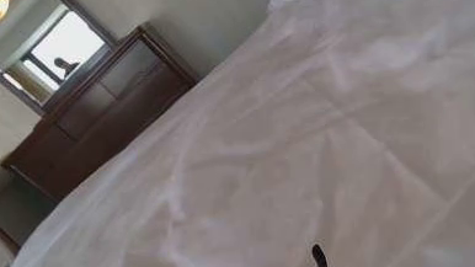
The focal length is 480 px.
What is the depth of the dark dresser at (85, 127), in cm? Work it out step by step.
Real span: about 115.5 cm
Edge pixels: (28, 180), (170, 51)
Span in pixels = sqrt((170 - 28)^2 + (180 - 51)^2) = 192 px
Distance = focal length * real span / span in pixels = 480 * 115.5 / 192 = 288.8 cm
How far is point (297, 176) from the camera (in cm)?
48.4
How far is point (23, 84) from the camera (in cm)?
309.3
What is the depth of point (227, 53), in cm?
332.2
